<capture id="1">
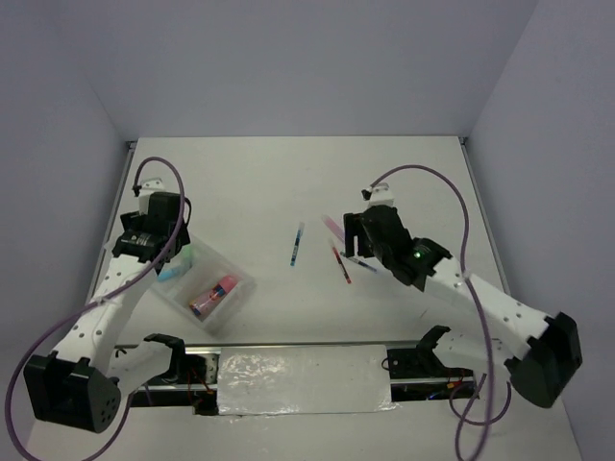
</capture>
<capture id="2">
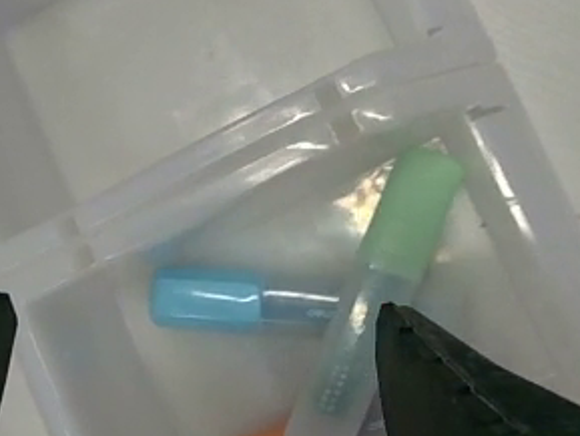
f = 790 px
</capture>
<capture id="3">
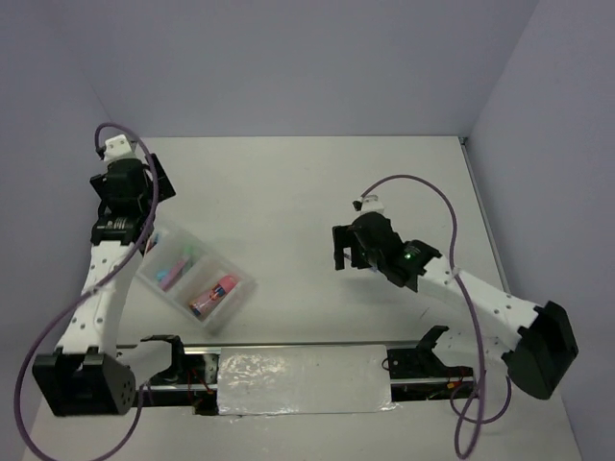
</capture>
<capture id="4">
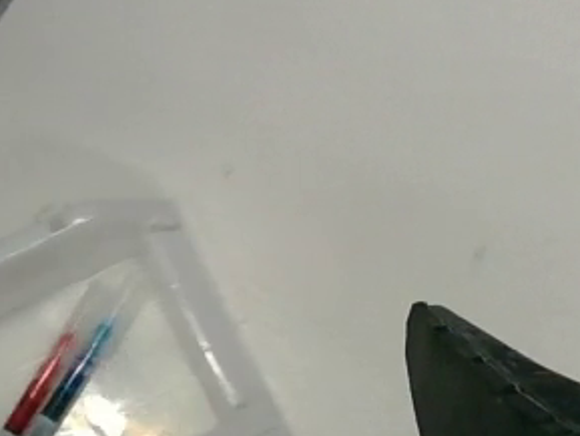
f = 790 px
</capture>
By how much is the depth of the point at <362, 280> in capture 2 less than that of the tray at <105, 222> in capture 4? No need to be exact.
7 cm
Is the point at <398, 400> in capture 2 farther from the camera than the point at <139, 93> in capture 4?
Nope
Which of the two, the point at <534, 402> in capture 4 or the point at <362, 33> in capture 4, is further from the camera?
The point at <362, 33> in capture 4
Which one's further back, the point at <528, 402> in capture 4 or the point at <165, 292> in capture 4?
The point at <165, 292> in capture 4
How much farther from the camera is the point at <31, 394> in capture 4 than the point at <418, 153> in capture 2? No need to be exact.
9 cm
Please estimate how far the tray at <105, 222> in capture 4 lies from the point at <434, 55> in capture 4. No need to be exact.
23 cm
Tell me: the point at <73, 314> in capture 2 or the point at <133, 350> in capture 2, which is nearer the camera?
The point at <73, 314> in capture 2
